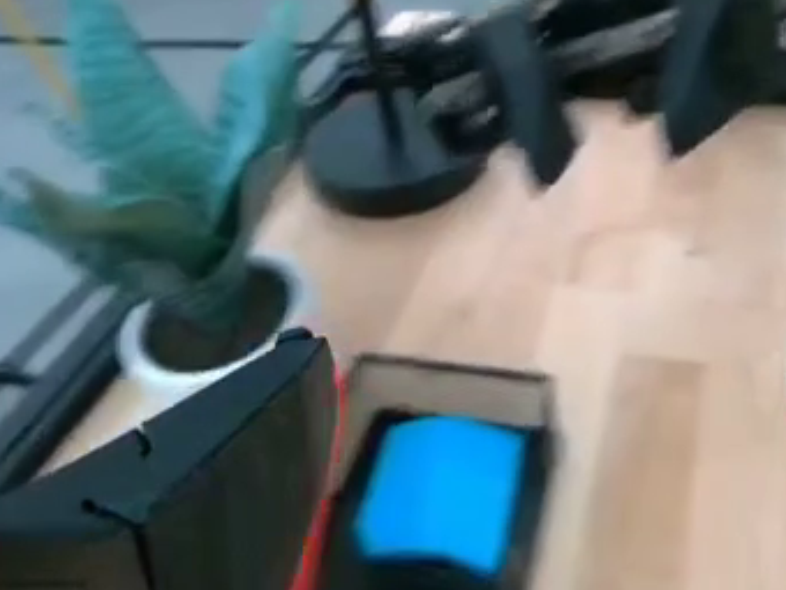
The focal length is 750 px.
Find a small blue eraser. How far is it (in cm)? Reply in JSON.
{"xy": [438, 500], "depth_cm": 34.5}
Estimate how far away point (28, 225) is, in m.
0.317
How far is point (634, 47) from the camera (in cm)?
27.8
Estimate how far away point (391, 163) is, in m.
0.573
